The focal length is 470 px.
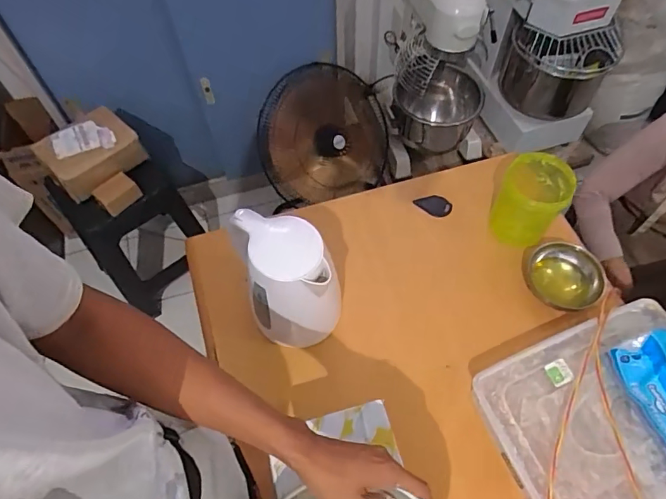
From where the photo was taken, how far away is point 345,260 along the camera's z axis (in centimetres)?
91.7

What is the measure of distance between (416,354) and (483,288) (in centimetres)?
18.1

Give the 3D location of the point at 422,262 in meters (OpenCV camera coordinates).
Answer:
(0.174, 0.025, 0.897)

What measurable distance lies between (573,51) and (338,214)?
1111 millimetres

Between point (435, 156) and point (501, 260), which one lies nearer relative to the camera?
point (501, 260)

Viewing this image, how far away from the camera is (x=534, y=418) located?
2.187 feet

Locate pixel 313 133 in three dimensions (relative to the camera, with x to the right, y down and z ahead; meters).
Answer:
(-0.062, -0.381, 1.544)

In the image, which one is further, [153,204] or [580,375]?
[153,204]

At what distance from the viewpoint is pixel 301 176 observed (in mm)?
1651

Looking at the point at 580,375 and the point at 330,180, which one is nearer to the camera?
the point at 580,375

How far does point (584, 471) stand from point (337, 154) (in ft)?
3.776

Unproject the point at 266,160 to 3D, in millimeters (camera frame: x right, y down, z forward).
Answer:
(-236, -318, 1686)

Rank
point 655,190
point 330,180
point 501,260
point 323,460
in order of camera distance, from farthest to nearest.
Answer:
point 330,180, point 655,190, point 501,260, point 323,460

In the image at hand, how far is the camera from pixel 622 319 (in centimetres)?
75.9

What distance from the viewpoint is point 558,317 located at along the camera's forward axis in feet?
2.568

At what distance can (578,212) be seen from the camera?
4.128ft

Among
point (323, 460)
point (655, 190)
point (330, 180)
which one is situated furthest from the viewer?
point (330, 180)

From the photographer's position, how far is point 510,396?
682mm

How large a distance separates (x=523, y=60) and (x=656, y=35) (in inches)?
17.54

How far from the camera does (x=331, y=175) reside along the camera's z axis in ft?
5.283

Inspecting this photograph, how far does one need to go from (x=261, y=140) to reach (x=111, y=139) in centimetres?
52.9

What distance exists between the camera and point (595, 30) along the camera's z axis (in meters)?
1.436

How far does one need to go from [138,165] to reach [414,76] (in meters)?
0.885
